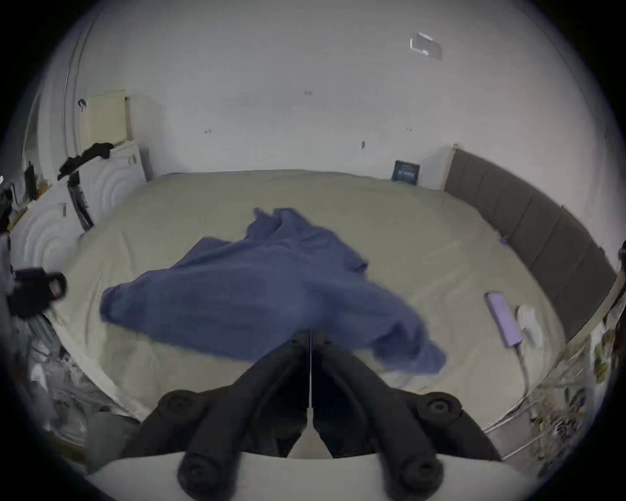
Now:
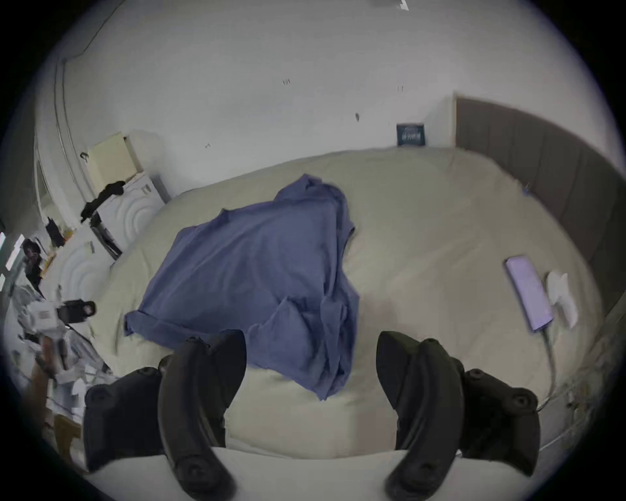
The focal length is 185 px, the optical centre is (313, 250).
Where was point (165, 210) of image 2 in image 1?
[147, 190]
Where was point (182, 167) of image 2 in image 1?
[175, 146]
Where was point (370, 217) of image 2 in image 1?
[376, 244]
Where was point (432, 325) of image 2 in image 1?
[433, 343]
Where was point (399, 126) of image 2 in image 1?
[398, 162]
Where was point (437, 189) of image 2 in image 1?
[430, 229]
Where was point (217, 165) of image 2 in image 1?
[212, 155]
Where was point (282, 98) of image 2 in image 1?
[298, 106]
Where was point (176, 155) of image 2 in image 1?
[173, 132]
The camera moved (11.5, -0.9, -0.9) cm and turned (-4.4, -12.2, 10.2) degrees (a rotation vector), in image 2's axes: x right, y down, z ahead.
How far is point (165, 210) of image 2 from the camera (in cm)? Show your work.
In image 1: (147, 190)
Lens distortion: too large to triangulate
Depth ≈ 97.9 cm
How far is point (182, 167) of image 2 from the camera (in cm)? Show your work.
In image 1: (175, 146)
Lens distortion: too large to triangulate
Depth ≈ 110.3 cm
